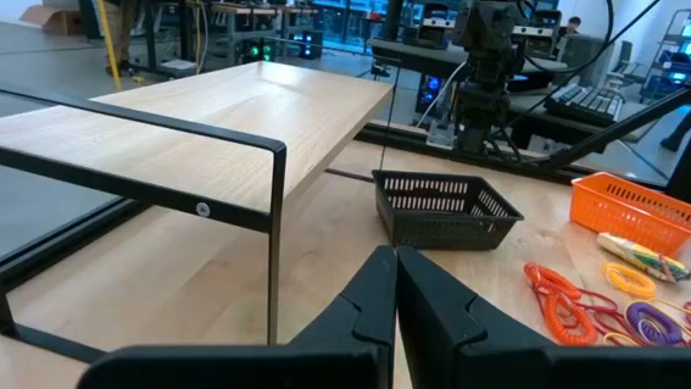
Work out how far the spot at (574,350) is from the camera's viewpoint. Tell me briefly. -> The camera is 36 mm from the spot at (574,350).
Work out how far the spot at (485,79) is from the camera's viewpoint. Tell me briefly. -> The camera is 650 mm from the spot at (485,79).
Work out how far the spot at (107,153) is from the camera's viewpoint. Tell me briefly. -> The camera is 224 mm from the spot at (107,153).
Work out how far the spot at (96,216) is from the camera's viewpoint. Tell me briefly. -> The camera is 401 mm from the spot at (96,216).
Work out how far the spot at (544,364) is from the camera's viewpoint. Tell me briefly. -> The camera is 37 mm from the spot at (544,364).
